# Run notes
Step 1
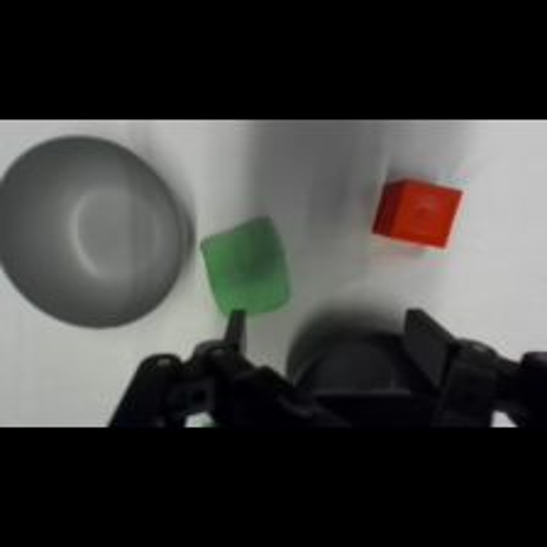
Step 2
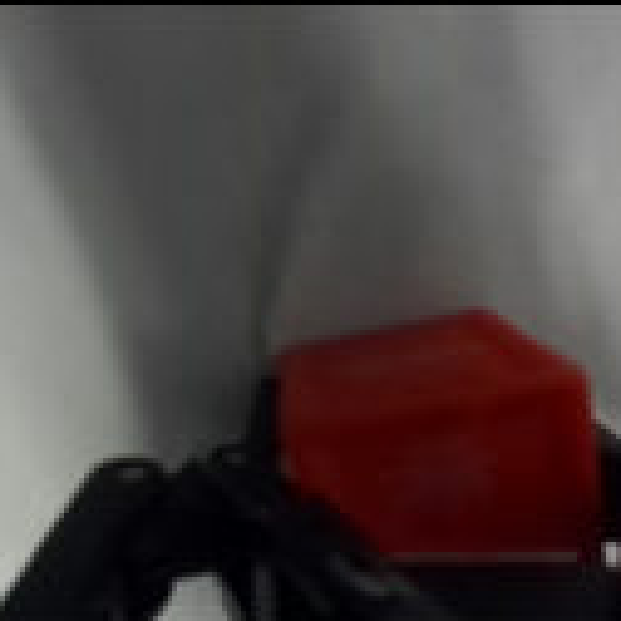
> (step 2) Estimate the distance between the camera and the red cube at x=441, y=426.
Approximately 10.4 centimetres.
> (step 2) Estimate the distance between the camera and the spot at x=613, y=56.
Approximately 13.9 centimetres.
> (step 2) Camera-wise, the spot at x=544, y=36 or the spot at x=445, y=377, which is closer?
The spot at x=445, y=377.
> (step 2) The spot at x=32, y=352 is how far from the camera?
Approximately 14.8 centimetres.
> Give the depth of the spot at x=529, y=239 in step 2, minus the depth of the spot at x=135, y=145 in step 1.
-16.4 centimetres.
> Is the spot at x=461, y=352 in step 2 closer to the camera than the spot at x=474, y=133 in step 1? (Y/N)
Y.
